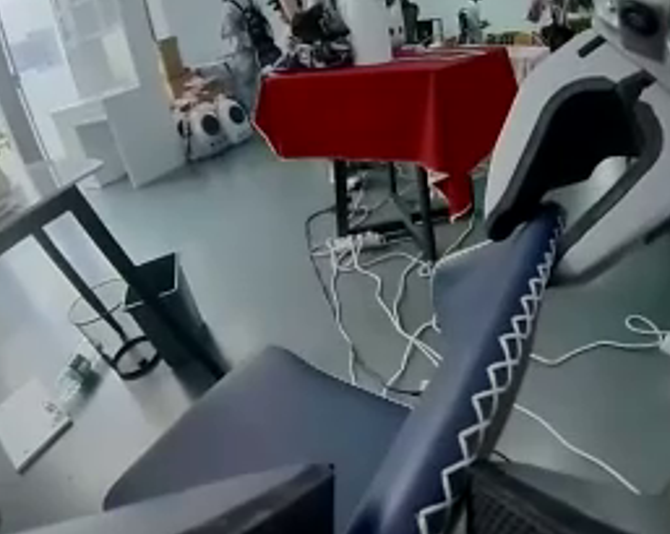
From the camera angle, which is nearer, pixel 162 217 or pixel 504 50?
pixel 504 50

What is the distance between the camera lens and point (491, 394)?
0.338ft

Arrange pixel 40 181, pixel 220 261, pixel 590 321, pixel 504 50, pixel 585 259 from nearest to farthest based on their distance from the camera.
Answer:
pixel 585 259 < pixel 40 181 < pixel 590 321 < pixel 504 50 < pixel 220 261

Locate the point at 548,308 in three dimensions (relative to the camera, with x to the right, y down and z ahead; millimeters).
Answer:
(732, 146, 1222)

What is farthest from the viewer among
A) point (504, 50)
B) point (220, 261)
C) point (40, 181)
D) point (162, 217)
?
point (162, 217)

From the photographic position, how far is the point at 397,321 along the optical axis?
1.322 meters

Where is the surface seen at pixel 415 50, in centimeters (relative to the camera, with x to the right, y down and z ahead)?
(30.3, -87.3, 143.5)

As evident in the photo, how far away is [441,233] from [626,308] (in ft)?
2.794

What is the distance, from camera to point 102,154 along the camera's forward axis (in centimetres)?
322.5

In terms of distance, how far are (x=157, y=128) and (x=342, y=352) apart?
9.507 ft

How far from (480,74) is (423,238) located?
702mm

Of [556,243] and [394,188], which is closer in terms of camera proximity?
[556,243]

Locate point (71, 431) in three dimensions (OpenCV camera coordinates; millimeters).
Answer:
(-900, 542, 1180)

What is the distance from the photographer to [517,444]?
35.06 inches

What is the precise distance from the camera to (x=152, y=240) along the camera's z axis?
7.513 feet

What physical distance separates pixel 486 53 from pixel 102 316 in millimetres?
1714

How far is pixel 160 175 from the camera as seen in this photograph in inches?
131.25

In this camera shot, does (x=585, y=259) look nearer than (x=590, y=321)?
Yes

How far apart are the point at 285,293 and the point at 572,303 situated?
1.093 metres

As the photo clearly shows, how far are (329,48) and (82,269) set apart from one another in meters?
1.921

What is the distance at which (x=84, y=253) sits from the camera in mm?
2388

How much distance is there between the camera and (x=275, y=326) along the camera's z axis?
143.7cm

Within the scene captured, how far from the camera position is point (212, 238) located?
213.4cm
